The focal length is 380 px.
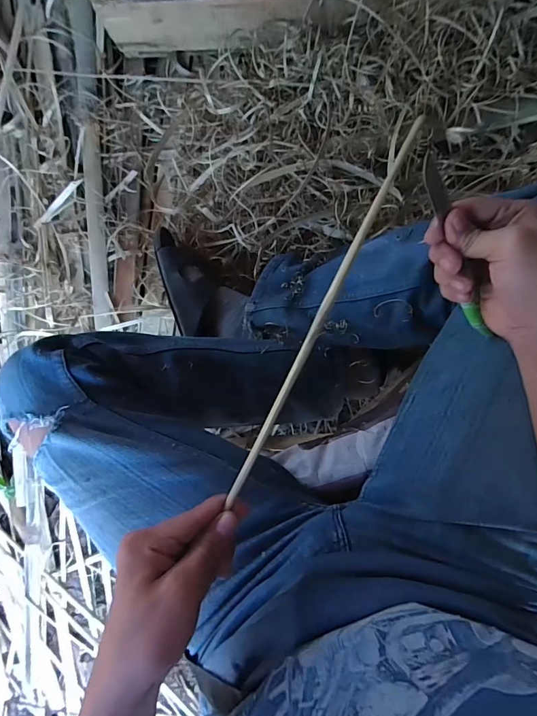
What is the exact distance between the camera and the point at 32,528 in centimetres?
70.3

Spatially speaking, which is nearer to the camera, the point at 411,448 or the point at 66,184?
the point at 411,448

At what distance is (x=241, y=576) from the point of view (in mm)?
356

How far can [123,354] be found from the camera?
462 millimetres

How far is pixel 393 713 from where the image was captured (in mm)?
207

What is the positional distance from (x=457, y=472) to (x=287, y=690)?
21.2 cm

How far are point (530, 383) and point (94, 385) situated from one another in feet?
1.368

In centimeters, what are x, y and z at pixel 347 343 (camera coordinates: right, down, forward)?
(10.7, -2.0, 52.0)

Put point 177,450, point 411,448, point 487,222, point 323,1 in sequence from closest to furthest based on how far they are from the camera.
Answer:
1. point 487,222
2. point 411,448
3. point 177,450
4. point 323,1

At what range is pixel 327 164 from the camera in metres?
0.544

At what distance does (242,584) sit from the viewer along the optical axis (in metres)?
0.355

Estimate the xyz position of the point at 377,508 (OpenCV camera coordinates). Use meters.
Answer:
(0.106, 0.145, 0.367)

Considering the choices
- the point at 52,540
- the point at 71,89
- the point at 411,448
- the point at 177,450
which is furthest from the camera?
the point at 52,540

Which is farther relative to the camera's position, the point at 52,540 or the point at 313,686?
the point at 52,540

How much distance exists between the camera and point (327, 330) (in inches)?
20.42

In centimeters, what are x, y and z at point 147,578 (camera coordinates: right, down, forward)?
(-7.7, 14.0, 24.4)

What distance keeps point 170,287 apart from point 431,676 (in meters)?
0.533

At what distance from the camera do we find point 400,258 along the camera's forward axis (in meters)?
0.459

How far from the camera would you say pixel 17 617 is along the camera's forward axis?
75.7cm

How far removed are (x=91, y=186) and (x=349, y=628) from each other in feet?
2.341

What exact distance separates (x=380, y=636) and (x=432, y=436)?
173mm

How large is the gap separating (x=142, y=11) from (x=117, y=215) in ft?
0.939

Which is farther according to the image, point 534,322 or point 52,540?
point 52,540
